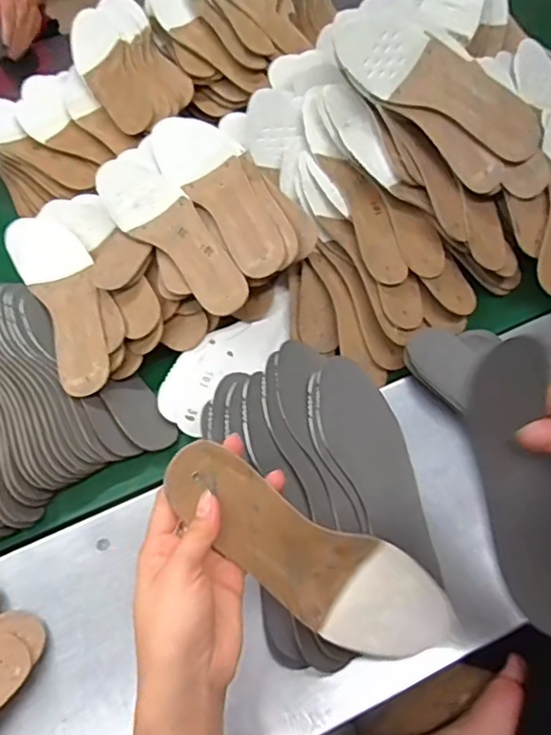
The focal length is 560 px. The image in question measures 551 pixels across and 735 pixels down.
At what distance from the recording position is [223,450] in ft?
1.257

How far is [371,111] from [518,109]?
0.161m

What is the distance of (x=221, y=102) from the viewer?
81.4 cm

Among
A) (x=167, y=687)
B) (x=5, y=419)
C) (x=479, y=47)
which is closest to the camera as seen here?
(x=167, y=687)

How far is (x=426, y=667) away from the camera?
53.6 cm

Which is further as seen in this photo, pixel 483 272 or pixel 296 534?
pixel 483 272

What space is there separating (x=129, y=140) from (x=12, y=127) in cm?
19.5

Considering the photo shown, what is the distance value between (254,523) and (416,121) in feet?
1.605

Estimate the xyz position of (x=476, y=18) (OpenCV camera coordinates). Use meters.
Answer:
(0.254, -0.441, 0.712)

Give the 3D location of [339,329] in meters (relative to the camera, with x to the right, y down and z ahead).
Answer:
(0.071, -0.041, 0.621)

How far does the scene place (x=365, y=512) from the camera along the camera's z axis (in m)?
0.498

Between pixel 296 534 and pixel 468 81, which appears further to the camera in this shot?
pixel 468 81

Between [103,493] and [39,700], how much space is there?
0.652 feet

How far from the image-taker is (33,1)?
37.70 inches

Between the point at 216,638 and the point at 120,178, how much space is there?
53.4 centimetres

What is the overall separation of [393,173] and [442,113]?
9.1 centimetres

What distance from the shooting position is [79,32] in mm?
841

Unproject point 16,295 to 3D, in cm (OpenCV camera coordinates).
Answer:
(-29.8, -8.3, 64.8)

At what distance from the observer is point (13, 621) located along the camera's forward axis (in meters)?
0.478

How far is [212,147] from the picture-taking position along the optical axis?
0.665m

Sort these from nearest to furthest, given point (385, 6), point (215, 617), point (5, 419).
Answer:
1. point (215, 617)
2. point (5, 419)
3. point (385, 6)

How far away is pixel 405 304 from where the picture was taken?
629 mm

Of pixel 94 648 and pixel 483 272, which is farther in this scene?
pixel 483 272
